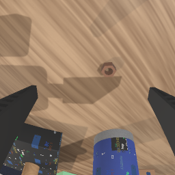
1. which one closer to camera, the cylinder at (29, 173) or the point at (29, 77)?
The point at (29, 77)
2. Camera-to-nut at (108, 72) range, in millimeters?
144 mm
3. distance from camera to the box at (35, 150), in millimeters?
201 mm
